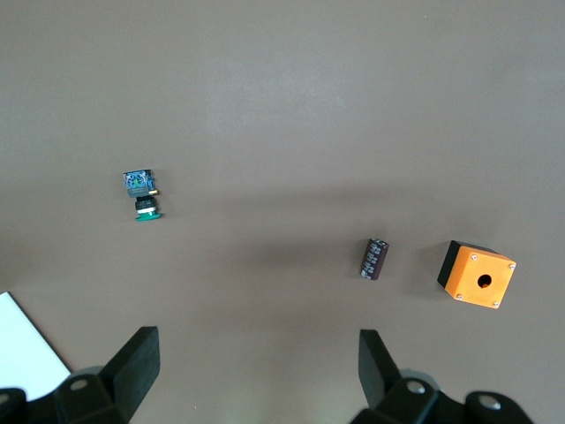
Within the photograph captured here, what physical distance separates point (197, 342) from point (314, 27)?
551mm

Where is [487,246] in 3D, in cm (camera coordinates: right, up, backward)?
(33.4, -5.4, -55.7)

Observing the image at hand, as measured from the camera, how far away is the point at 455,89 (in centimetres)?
50.6

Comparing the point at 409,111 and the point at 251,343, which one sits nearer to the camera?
the point at 409,111

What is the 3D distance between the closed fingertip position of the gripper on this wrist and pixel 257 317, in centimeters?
45.0

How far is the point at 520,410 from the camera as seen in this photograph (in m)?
0.093

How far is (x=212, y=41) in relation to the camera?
49.9 centimetres

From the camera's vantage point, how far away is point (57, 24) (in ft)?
1.637

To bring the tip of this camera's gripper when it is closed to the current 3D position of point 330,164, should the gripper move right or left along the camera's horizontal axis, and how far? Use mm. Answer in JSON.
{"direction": "right", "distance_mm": 83}

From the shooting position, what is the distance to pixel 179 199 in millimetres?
553

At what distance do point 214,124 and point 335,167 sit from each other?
0.199 meters

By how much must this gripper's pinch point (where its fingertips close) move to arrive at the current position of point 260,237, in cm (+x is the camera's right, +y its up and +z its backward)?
(-2.8, 2.1, -40.0)

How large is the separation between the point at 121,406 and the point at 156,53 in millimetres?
510

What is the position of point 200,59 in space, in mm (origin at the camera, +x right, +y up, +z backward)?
(-125, 229, -506)

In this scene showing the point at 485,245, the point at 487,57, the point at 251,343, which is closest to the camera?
the point at 487,57

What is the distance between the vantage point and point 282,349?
0.608 metres

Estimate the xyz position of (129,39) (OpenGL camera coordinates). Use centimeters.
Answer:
(-23.0, 25.8, -50.1)

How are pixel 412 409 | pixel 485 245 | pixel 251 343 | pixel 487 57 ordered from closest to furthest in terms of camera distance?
1. pixel 412 409
2. pixel 487 57
3. pixel 485 245
4. pixel 251 343

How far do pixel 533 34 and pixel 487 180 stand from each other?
21.4 centimetres

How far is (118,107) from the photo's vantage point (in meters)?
0.523

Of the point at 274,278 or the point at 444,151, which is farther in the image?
the point at 274,278

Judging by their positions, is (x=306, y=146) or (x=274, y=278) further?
(x=274, y=278)

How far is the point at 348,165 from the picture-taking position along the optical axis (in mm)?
535

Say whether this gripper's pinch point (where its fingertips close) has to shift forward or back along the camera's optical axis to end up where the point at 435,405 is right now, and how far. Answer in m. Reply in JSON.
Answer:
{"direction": "back", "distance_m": 0.065}

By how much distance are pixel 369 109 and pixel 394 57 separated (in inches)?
3.14

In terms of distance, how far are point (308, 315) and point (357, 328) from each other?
8.8 cm

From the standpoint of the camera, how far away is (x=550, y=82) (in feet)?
1.645
